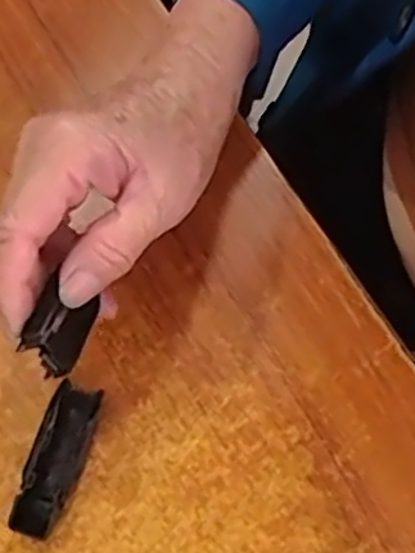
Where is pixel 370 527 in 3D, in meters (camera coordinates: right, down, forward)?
(0.071, 0.110, 0.332)

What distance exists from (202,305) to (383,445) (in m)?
0.106

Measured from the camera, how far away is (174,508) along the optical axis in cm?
33.6

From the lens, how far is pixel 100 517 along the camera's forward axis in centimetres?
33.5

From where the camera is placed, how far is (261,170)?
1.289ft

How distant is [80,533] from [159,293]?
0.117m

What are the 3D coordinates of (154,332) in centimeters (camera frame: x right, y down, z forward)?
(-2.6, 2.7, 36.8)

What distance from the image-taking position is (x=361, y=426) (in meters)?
0.348

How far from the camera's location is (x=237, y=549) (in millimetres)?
329

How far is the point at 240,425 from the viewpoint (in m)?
0.349

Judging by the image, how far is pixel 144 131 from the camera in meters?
0.298

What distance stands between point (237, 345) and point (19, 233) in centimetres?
12.8

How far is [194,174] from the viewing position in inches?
12.16

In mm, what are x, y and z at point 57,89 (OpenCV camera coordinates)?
(-82, -102, 414)

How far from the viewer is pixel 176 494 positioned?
33.7 centimetres

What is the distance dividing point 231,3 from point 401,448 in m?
0.211

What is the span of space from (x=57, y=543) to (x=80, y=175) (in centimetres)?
16.3

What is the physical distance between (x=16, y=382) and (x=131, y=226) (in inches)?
4.26
